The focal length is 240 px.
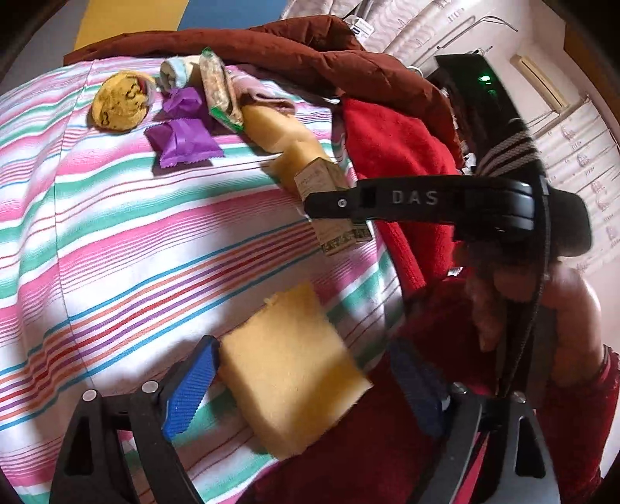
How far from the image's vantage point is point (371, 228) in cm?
24.1

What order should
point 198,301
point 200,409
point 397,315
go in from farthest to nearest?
point 397,315 > point 198,301 > point 200,409

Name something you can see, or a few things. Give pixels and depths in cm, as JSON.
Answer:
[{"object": "striped cloth", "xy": [154, 252], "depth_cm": 12.7}, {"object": "yellow sponge", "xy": [291, 368], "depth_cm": 10.9}]

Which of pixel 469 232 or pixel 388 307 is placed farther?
pixel 388 307

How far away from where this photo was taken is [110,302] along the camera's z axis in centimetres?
9.9

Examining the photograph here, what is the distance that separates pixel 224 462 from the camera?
0.099 meters

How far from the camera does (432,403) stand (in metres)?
0.066

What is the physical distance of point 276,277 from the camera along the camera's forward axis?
0.170m

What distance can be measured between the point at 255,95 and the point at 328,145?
0.456 feet

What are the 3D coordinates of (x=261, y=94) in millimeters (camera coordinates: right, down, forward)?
(-43, -179, 191)

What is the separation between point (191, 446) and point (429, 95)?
20.19 inches

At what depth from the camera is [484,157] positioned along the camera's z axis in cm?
7.4

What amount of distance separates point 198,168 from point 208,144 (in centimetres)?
2.3

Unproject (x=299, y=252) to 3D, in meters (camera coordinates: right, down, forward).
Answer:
(-0.004, -0.014, 0.190)

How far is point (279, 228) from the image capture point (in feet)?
0.626

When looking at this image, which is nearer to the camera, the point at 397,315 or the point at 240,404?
the point at 240,404

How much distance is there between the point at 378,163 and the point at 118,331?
1.011 feet

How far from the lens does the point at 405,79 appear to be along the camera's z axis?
0.270m
